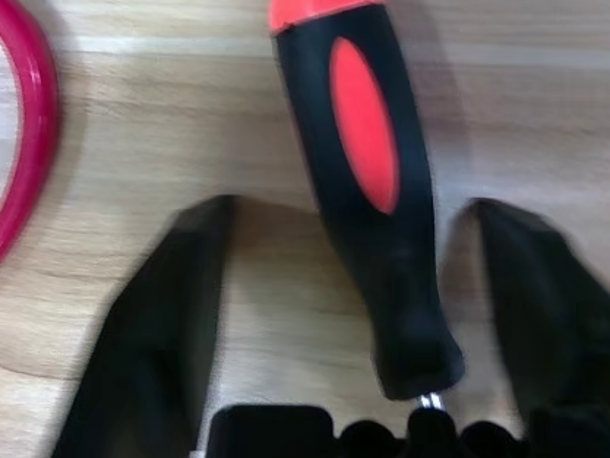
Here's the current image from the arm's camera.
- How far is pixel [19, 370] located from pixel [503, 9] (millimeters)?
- Best guess: 134 millimeters.
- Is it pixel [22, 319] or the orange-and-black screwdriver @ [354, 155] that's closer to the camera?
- That's the orange-and-black screwdriver @ [354, 155].
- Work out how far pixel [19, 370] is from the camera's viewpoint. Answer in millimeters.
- It's about 134 millimeters away.
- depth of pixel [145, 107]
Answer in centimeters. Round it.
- 12 centimeters or so.
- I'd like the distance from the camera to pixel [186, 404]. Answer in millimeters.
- Depth: 83 millimeters.
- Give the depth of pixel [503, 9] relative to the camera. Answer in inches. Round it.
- 5 inches from the camera.
